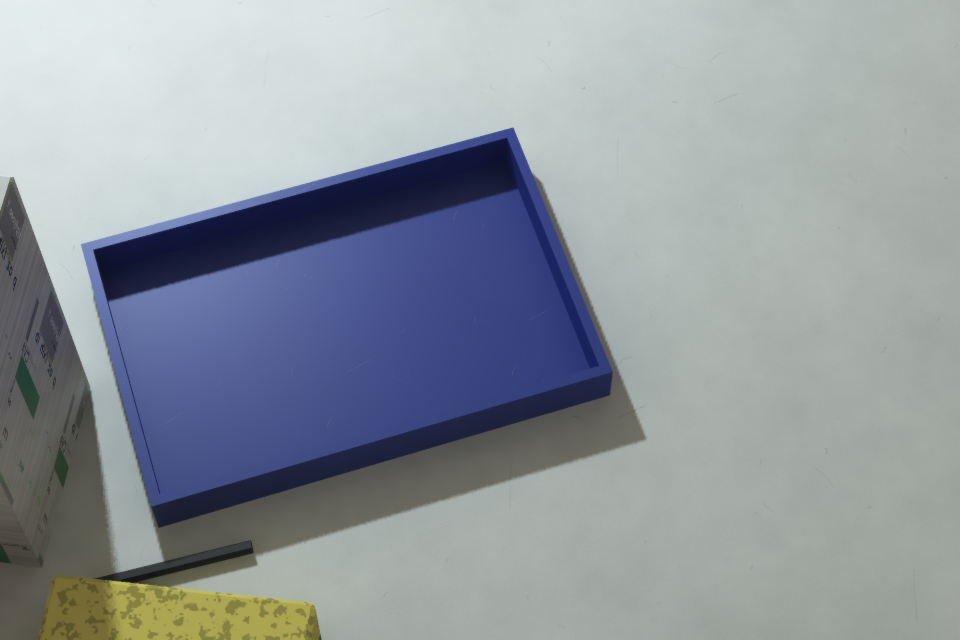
the tray at (342,325) depth value (cm) ... 90.3
the spot at (450,633) distance to camera (cm) ... 83.5
farthest of the spot at (109,614) and the spot at (162,256) ... spot at (162,256)
the spot at (450,633)–the tray at (342,325) distance (cm) ... 15.3
sensor-to-spot at (548,175) distance (cm) ... 94.7
Distance (the spot at (803,442), the spot at (162,256)) (cm) ... 30.1
the spot at (803,442) depth estimate (cm) ... 87.8
